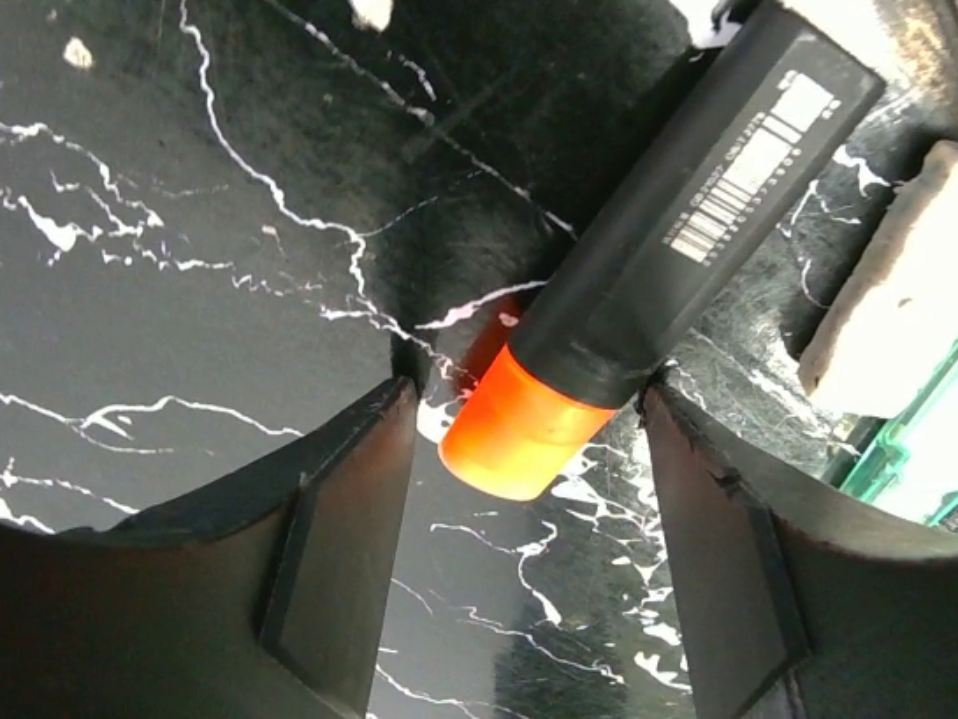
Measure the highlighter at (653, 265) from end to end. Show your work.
True span: about 10.2 cm
Edges: (482, 489), (826, 39)
Apparent span = sqrt((826 - 482)^2 + (489 - 39)^2) = 566 px
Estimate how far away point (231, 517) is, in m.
0.072
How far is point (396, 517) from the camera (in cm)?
12.9
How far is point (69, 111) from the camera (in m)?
0.114
